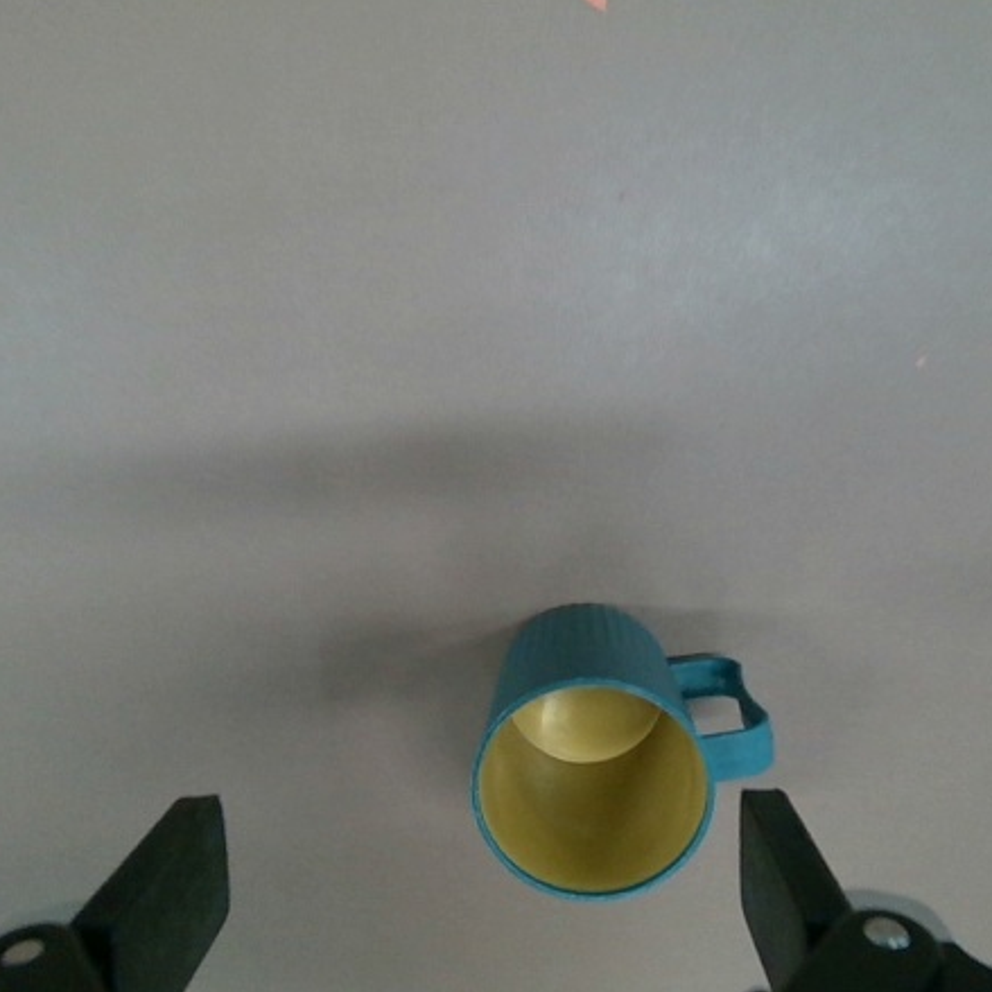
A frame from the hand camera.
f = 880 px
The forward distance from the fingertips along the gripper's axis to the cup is 201 millimetres.
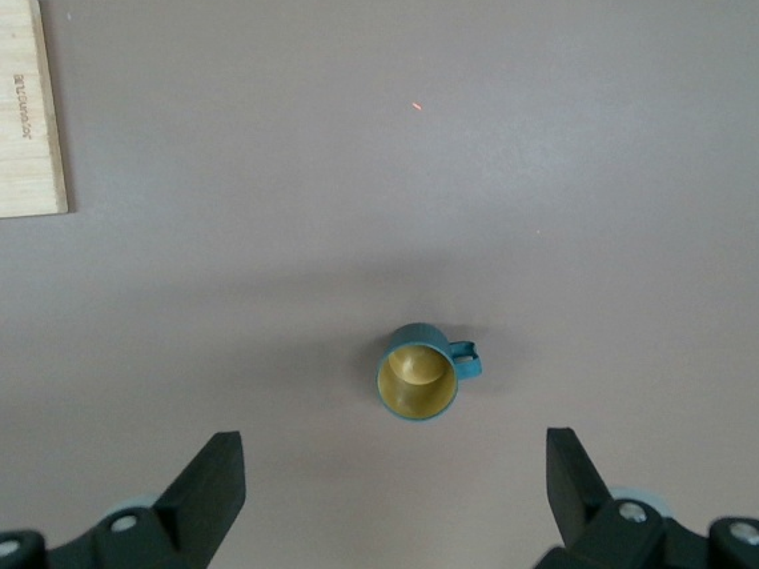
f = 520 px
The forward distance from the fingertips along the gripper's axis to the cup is 423 millimetres.
